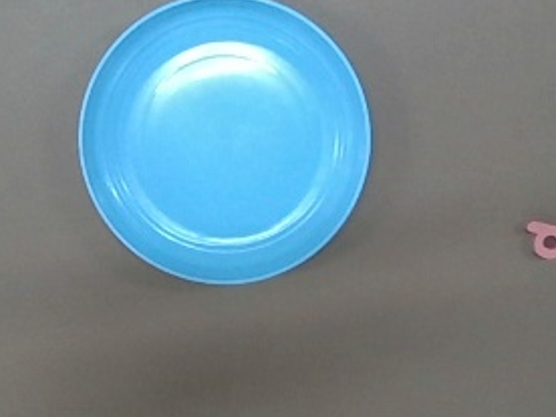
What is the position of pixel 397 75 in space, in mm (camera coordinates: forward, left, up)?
(552, -84, 93)

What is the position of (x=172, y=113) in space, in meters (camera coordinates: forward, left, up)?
(0.540, 0.074, 0.066)

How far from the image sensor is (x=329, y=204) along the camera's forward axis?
54.8 centimetres

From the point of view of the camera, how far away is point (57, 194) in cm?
54.8

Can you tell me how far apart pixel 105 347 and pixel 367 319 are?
0.193 m

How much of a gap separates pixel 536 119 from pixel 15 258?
38.6cm

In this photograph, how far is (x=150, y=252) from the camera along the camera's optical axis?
540mm

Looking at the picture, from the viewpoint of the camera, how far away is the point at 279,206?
1.817 feet

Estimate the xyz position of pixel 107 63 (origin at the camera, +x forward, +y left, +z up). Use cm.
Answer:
(51.7, 11.4, 9.7)

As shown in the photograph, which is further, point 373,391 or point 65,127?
point 373,391

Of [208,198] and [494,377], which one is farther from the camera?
[494,377]

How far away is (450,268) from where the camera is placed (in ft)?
1.892

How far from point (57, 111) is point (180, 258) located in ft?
0.440

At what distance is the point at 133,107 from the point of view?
1.755 ft

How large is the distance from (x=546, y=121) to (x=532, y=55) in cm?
4.8

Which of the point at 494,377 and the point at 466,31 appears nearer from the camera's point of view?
the point at 466,31

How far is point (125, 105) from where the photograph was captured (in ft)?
1.748

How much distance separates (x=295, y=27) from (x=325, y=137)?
0.259 ft

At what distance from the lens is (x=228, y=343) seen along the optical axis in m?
0.574

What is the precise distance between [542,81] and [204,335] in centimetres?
30.3

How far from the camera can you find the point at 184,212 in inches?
21.64
